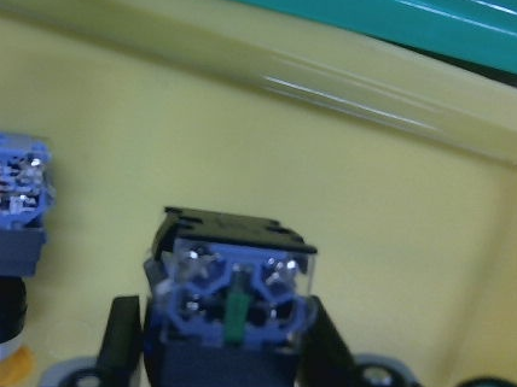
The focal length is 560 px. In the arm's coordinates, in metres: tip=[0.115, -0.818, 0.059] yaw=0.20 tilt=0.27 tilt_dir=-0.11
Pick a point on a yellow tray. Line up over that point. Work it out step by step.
Yellow tray: pixel (410, 164)
Where the gripper would land: (217, 333)
Offset right in the image ≈ 0.097 m
Offset up in the image ≈ 0.031 m
Image right, in the arm's axes = (cos(yaw), sin(yaw)) = (cos(0.20), sin(0.20)) = (0.980, 0.199)
Image up, in the arm's axes = (-sin(yaw), cos(yaw)) = (-0.199, 0.980)
Move = offset right × image right + offset up × image up = 0.097 × (0.980, 0.199) + 0.031 × (-0.199, 0.980) = (0.089, 0.050) m
Target = tip + move = (0.115, -0.818) + (0.089, 0.050) = (0.204, -0.768) m
Length of the move = √(0.089² + 0.050²) = 0.102 m
Lined up before the move (within 0.02 m)? 0.102 ≥ 0.02, so no
